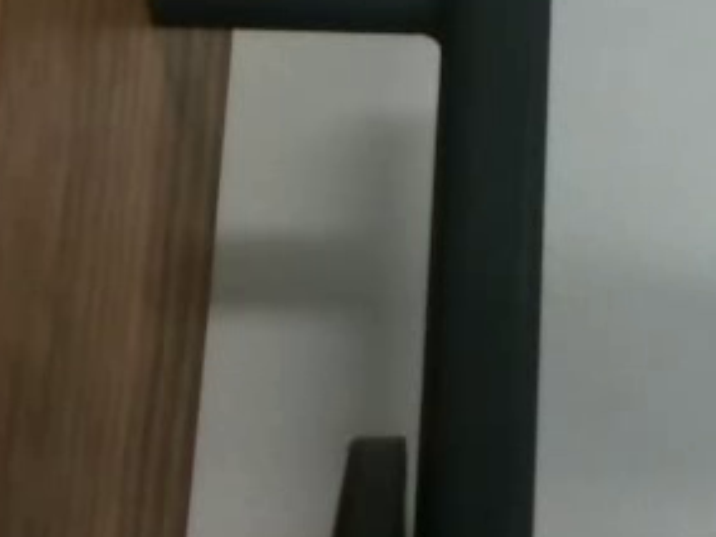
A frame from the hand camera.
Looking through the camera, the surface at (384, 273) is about 10.8 in away.
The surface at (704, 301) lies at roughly 10.5 in from the camera.
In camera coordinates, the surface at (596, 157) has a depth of 10.8 in.
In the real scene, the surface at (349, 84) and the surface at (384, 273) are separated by 1.5 in, point to point.
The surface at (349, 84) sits 11.2 in from the camera.
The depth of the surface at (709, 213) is 10.6 in.
